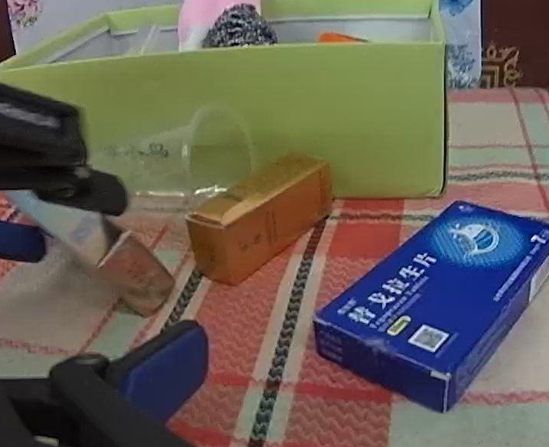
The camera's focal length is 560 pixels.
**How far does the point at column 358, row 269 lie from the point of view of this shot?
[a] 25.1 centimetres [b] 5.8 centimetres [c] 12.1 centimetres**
[a] 25.1 centimetres

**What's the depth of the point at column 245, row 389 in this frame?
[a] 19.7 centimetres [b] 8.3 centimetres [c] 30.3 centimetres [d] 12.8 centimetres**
[a] 19.7 centimetres

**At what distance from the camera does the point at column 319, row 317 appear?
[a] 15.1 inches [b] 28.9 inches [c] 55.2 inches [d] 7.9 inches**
[d] 7.9 inches

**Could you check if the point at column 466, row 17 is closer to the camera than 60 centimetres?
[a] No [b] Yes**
[b] Yes

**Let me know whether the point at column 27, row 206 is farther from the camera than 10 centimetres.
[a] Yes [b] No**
[a] Yes

